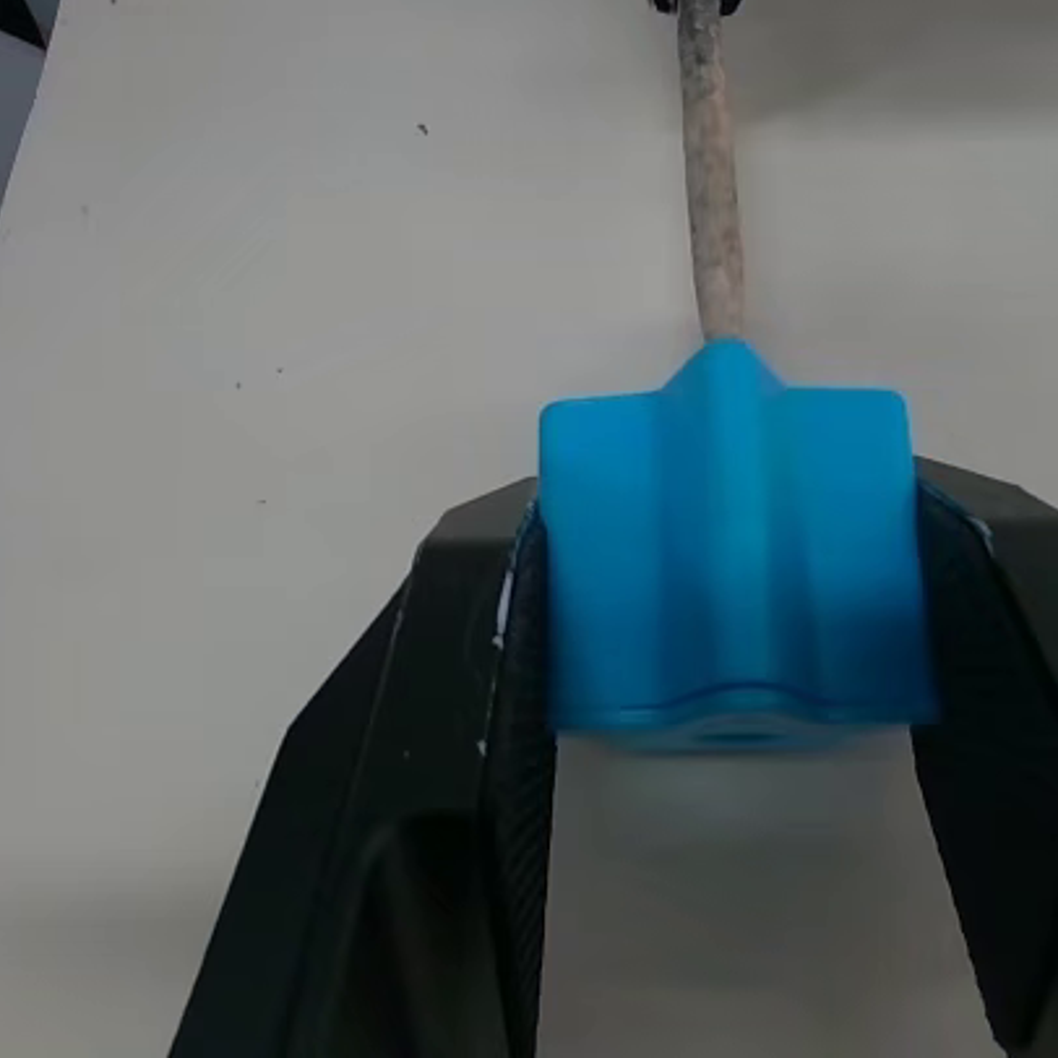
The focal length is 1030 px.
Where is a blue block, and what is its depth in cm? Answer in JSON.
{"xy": [738, 608], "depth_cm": 7.3}
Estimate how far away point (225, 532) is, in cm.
10.5
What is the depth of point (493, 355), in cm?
10.9
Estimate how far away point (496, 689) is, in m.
0.064
